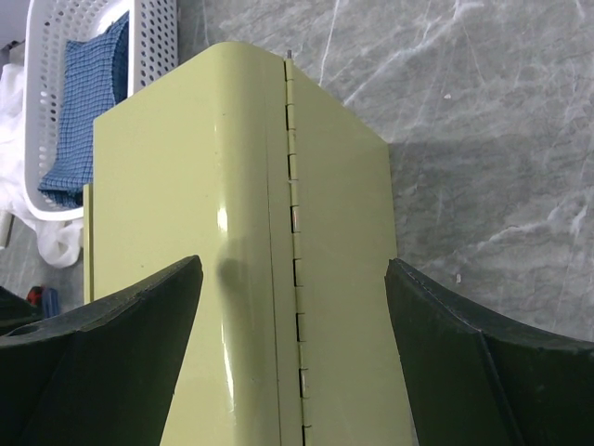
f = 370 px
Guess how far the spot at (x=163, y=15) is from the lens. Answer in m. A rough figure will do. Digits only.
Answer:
0.45
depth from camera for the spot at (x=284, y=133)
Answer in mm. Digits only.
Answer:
174
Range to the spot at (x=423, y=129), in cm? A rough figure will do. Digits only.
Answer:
32
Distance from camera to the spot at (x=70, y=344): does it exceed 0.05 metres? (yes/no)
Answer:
Yes.
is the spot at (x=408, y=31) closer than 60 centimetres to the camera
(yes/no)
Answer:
Yes.
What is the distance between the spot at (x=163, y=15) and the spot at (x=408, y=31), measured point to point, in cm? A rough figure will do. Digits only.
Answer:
30
